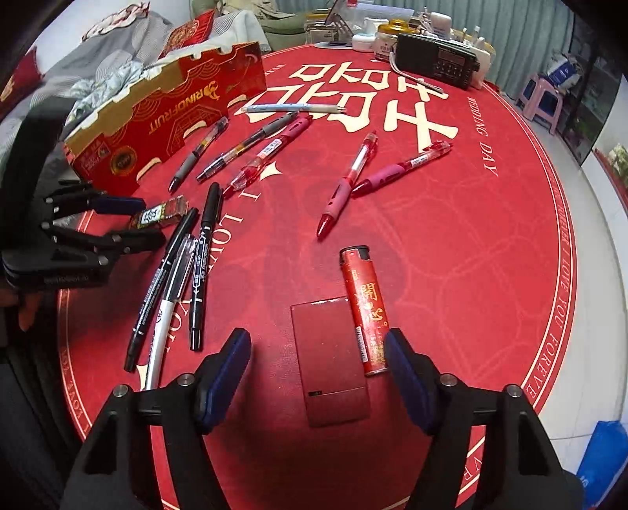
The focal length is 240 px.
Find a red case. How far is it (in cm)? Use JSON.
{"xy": [330, 365], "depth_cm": 11.9}
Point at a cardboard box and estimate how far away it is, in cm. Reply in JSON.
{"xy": [140, 128], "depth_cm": 18.0}
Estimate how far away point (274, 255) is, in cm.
16.1
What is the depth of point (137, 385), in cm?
12.3
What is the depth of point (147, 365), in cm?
12.9
